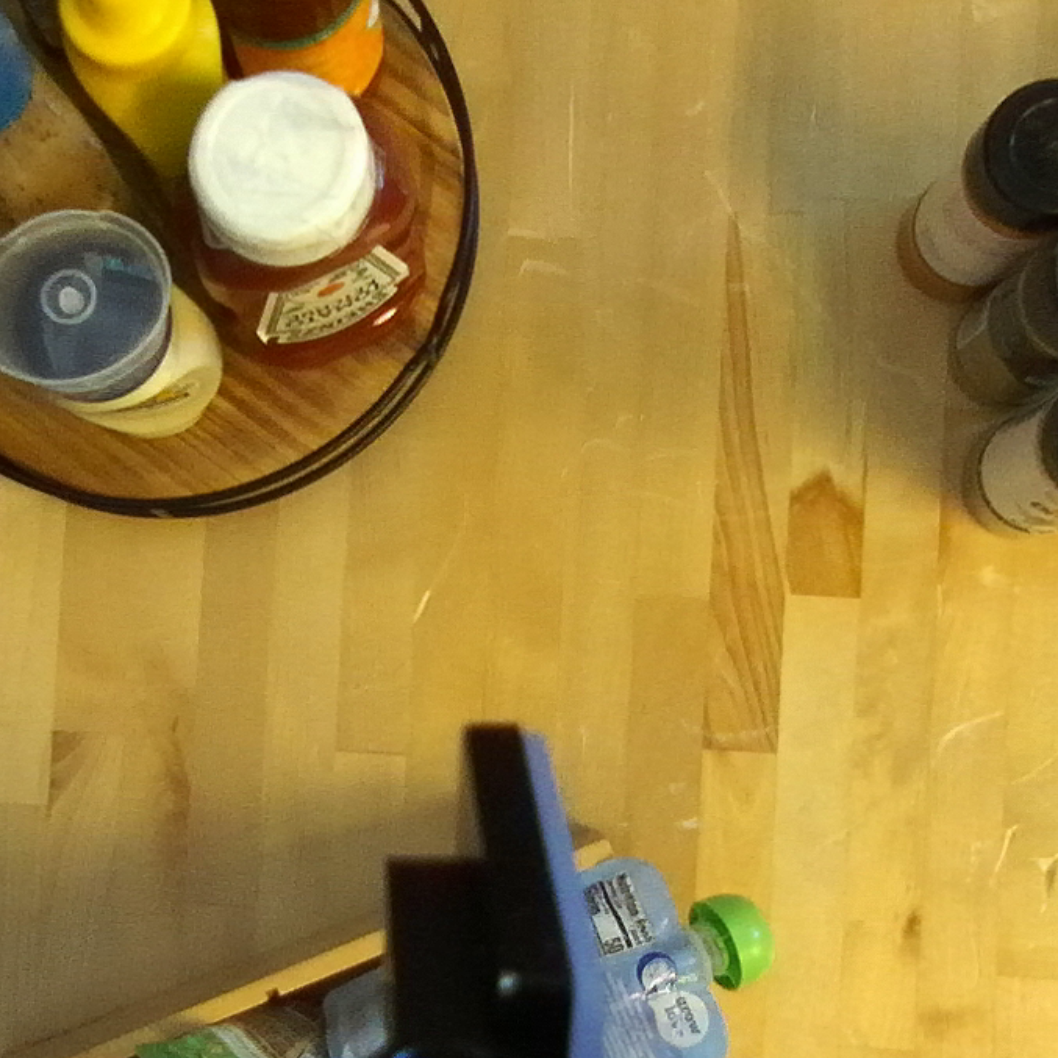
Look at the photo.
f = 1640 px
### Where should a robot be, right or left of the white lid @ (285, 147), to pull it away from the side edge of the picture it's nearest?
right

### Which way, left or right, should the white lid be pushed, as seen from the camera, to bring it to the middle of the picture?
right

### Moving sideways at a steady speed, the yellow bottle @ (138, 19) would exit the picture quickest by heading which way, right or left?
left

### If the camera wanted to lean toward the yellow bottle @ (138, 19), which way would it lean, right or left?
left

